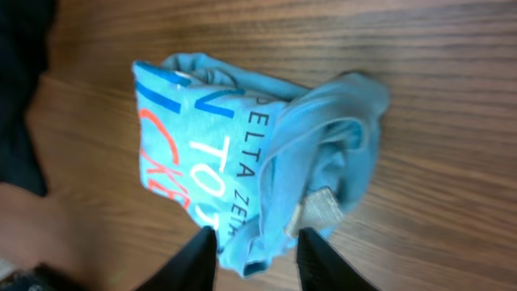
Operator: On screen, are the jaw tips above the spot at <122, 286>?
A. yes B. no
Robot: A. yes
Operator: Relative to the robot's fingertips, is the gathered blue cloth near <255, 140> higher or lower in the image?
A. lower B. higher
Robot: B. higher
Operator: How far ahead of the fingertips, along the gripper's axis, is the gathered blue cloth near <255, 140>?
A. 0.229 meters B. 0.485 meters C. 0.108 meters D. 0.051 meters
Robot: C. 0.108 meters
